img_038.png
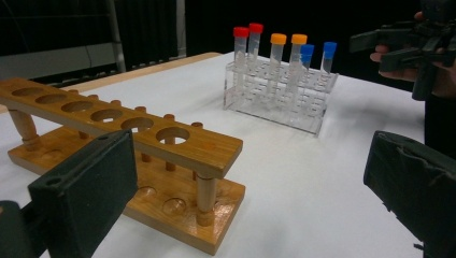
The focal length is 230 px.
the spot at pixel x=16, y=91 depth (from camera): 20.4 centimetres
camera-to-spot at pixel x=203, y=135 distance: 16.3 centimetres
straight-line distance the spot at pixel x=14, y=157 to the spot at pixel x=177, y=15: 269.7 centimetres
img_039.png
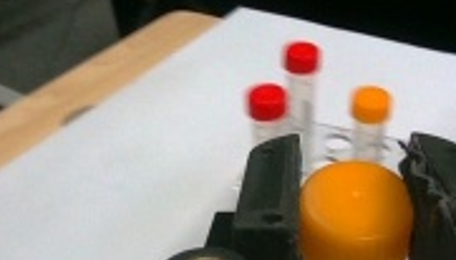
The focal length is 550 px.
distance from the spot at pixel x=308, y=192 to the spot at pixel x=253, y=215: 1.9 centimetres
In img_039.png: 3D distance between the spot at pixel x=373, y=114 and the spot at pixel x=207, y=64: 31.7 centimetres
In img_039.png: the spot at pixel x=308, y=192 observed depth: 9.5 centimetres
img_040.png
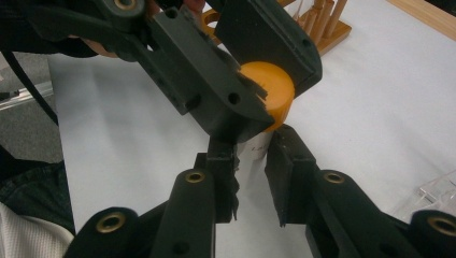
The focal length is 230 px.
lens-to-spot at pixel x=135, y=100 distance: 26.5 centimetres
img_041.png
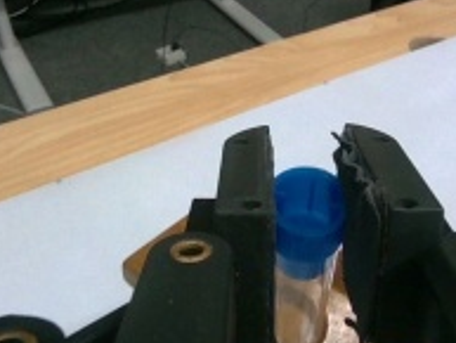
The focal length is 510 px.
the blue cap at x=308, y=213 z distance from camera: 8.8 centimetres
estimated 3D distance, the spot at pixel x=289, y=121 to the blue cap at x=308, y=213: 26.0 centimetres
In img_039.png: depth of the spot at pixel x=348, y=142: 33.6 centimetres
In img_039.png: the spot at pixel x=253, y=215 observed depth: 7.9 centimetres
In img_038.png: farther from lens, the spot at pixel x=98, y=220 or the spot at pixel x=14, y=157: the spot at pixel x=14, y=157
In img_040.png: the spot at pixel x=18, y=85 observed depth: 116.0 centimetres
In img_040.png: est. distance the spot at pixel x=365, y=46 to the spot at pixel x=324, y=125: 15.6 centimetres
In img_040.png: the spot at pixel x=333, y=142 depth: 23.5 centimetres
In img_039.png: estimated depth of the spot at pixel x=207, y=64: 57.1 centimetres
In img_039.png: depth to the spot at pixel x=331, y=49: 58.1 centimetres
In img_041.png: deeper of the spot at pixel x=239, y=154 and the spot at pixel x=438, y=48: the spot at pixel x=438, y=48
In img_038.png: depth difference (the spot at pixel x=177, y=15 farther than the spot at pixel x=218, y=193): 236.8 centimetres
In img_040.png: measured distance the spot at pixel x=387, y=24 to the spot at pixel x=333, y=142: 23.7 centimetres
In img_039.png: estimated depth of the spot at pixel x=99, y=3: 235.8 centimetres
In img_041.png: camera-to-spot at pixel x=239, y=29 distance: 173.4 centimetres
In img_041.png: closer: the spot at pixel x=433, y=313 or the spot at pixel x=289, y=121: the spot at pixel x=433, y=313
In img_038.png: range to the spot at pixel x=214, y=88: 46.2 centimetres
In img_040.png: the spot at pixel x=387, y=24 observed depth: 34.2 centimetres
